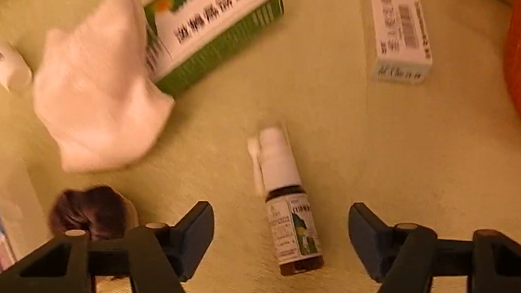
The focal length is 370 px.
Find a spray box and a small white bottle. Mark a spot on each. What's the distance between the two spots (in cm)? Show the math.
Spray box: pixel (396, 37), depth ≈ 23.2 cm
Small white bottle: pixel (297, 249), depth ≈ 17.7 cm
Difference across the image ≈ 13.7 cm
Depth difference = 23.2 - 17.7 = 5.5 cm
Total distance = sqrt(difference across the image^2 + depth difference^2) = sqrt(13.7^2 + 5.5^2) = 14.8 cm
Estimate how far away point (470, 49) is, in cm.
26.4
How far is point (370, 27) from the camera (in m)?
0.244
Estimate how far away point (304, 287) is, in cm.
19.5
